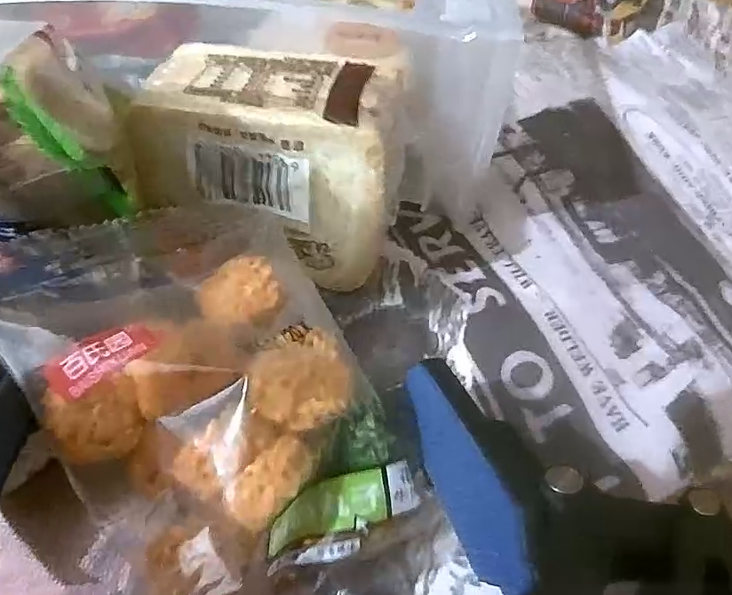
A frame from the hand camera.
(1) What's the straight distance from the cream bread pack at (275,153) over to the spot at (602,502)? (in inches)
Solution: 4
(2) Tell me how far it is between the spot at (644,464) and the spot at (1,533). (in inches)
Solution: 6
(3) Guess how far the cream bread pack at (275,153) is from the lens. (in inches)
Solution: 5
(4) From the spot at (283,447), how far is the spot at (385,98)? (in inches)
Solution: 3
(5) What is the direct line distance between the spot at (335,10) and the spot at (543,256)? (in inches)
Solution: 4
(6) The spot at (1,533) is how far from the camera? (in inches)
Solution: 4
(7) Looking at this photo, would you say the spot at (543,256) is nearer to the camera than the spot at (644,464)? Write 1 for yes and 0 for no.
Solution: 0
